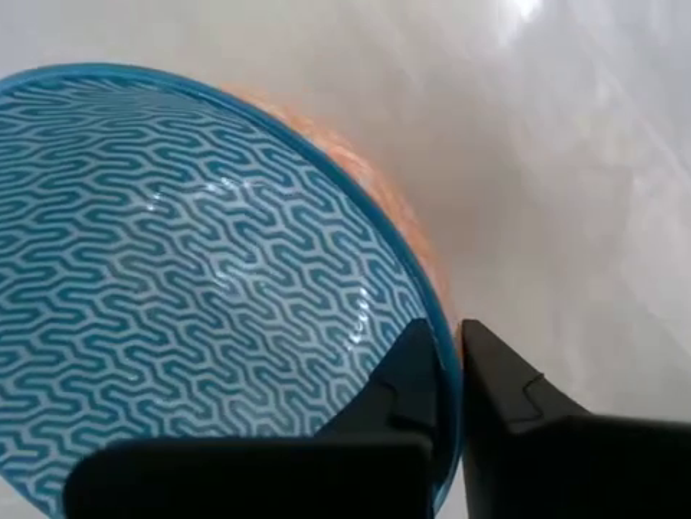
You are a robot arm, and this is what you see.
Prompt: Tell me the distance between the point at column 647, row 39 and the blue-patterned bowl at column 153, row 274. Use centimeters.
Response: Roughly 17.7 centimeters.

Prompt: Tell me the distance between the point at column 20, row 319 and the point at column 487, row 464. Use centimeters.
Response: Roughly 14.2 centimeters.

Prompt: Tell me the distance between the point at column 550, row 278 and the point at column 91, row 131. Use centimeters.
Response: Roughly 15.8 centimeters.

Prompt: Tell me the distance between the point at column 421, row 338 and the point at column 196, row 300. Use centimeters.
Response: Roughly 9.0 centimeters.

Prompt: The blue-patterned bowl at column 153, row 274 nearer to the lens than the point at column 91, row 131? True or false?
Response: False.

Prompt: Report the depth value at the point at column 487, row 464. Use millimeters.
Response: Depth: 70 millimeters.

